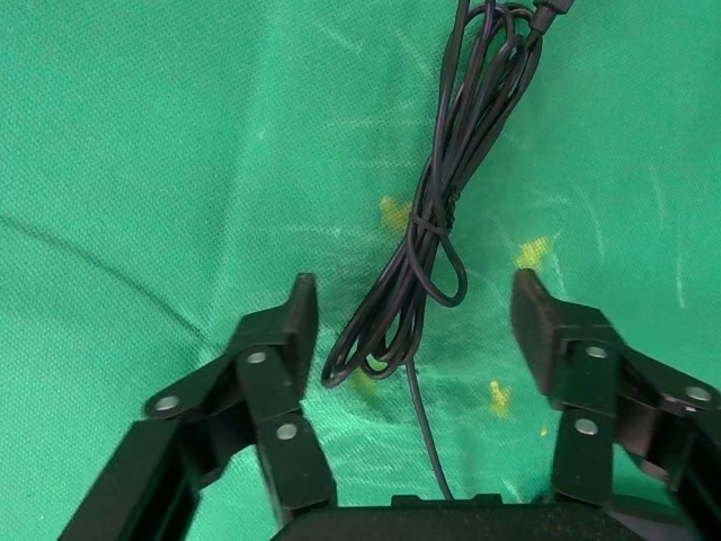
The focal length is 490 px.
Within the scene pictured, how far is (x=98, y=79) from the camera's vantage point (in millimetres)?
159

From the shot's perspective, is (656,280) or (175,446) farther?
(656,280)

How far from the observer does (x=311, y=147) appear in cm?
17.1

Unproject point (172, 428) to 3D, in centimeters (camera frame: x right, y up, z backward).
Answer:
(-3.5, -3.0, -9.4)

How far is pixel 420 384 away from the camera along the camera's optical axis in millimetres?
191

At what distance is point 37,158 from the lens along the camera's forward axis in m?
0.16

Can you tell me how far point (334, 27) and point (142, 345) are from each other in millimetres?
127

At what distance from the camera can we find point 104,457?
177 mm

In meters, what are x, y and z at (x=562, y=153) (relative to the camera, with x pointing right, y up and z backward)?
(0.078, 0.045, -0.185)

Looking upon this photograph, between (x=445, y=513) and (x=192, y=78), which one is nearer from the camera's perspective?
(x=445, y=513)

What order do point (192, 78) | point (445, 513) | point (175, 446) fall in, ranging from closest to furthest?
1. point (445, 513)
2. point (175, 446)
3. point (192, 78)

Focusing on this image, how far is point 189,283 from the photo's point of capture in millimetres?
172

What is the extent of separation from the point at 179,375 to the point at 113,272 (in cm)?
4.2

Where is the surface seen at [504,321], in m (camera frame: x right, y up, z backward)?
(0.057, -0.020, -0.192)

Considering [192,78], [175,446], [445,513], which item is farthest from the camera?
[192,78]

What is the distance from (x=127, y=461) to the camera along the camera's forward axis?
0.284 ft

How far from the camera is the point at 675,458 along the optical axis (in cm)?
9.6

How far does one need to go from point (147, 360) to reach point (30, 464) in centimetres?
5.3

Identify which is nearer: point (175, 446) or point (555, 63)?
point (175, 446)

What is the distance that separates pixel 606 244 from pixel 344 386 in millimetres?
119

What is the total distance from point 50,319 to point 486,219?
156mm

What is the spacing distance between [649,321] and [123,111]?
0.704 ft

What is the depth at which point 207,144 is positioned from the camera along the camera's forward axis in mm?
167
